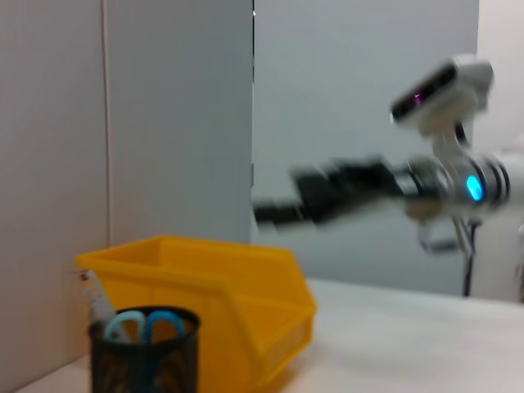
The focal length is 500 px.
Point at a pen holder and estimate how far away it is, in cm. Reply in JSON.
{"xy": [162, 366], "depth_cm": 35.3}
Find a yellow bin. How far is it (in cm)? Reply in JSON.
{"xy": [250, 296], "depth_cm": 57.7}
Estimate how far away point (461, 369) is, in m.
0.544
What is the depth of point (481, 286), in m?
2.515
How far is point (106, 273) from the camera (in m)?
0.506
